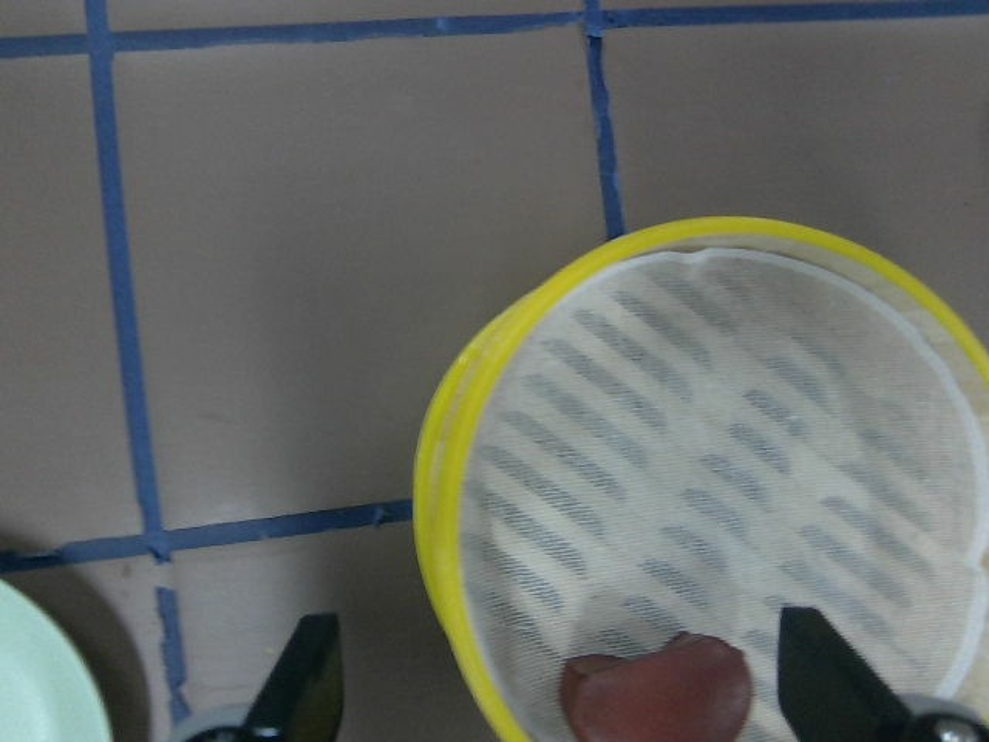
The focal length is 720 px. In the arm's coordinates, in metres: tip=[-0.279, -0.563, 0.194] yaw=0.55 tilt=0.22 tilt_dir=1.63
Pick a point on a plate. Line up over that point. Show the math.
Plate: pixel (50, 696)
Spot straight below the gripper: (505, 552)
Gap right in the picture ≈ -0.203 m
Gap up in the picture ≈ -0.074 m
Picture right, in the arm's axes = (cos(yaw), sin(yaw)) = (cos(0.55), sin(0.55)) = (0.853, 0.523)
Picture up, in the arm's axes = (-sin(yaw), cos(yaw)) = (-0.523, 0.853)
Move = gap right × picture right + gap up × picture up = -0.203 × (0.853, 0.523) + (-0.074) × (-0.523, 0.853) = (-0.134, -0.169) m
New position = tip + move = (-0.279, -0.563) + (-0.134, -0.169) = (-0.413, -0.732) m
Length of the move = √((-0.134)² + (-0.169)²) = 0.216 m
Lined up before moving (within 0.02 m)? 0.216 ≥ 0.02, so no
